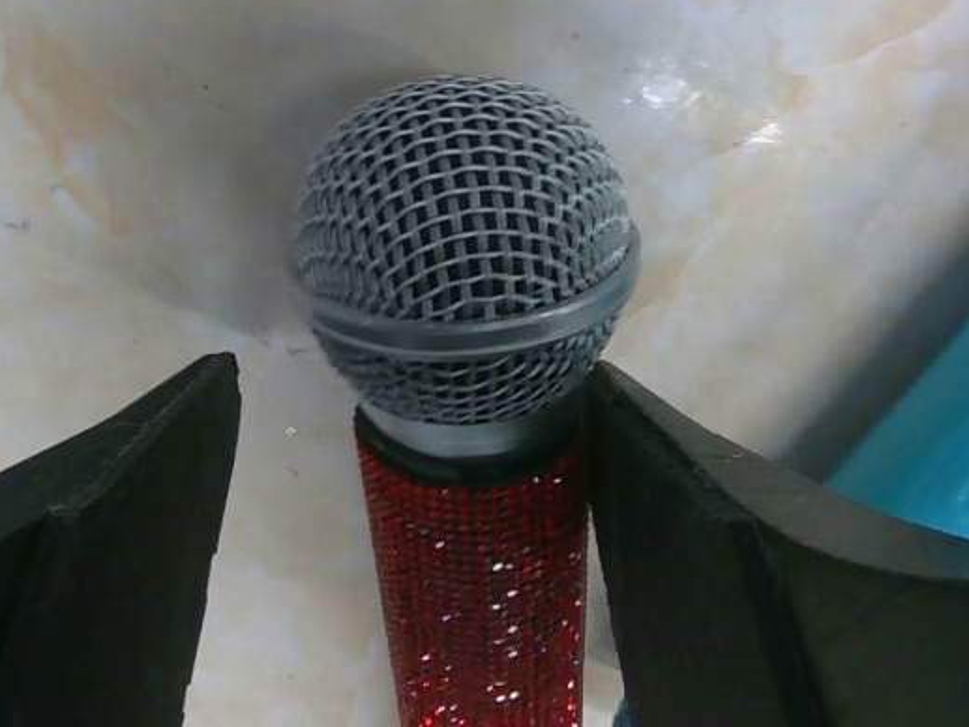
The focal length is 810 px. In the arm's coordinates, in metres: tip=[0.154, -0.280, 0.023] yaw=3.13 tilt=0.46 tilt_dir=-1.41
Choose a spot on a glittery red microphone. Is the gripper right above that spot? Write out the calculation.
Glittery red microphone: at (462, 220)
Spot straight below the gripper: (401, 382)
Error right in the picture ≈ 0.010 m
Error up in the picture ≈ 0.045 m
Picture right, in the arm's axes = (cos(yaw), sin(yaw)) = (cos(3.13), sin(3.13)) = (-1.000, 0.012)
Picture up, in the arm's axes = (-sin(yaw), cos(yaw)) = (-0.012, -1.000)
Move = error right × picture right + error up × picture up = 0.010 × (-1.000, 0.012) + 0.045 × (-0.012, -1.000) = (-0.011, -0.045) m
Target = tip + move = (0.154, -0.280) + (-0.011, -0.045) = (0.143, -0.325) m
Distance to move = √((-0.011)² + (-0.045)²) = 0.046 m
Lined up (within 0.02 m)? 0.046 ≥ 0.02, so no
